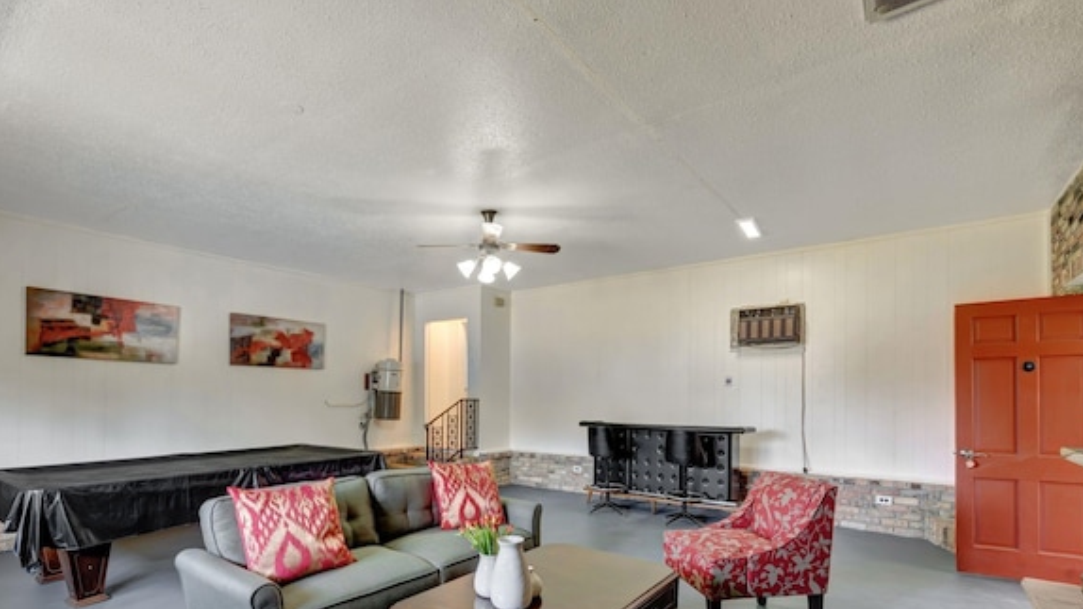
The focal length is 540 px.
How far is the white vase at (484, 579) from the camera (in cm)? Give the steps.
Opposite edges: (486, 554), (480, 597)
Real size ~ 19.0 cm
Apparent size = sqrt((486 - 480)**2 + (597 - 554)**2) = 43 px
Distance from the camera = focal length * real size / apparent size = 540 * 19.0 / 43 = 238.6 cm
